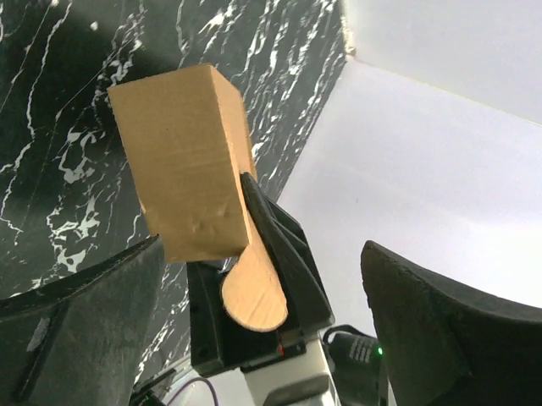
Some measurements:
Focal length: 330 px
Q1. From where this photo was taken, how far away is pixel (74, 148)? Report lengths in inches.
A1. Estimated at 9.2 in.

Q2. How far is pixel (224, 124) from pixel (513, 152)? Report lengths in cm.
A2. Estimated: 75.8 cm.

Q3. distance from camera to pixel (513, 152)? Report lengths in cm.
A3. It's roughly 68.7 cm from the lens.

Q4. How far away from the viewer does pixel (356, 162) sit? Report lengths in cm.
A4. Depth: 76.3 cm.

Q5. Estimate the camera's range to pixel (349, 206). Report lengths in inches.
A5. I'd estimate 29.8 in.

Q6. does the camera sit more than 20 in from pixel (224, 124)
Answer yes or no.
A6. No

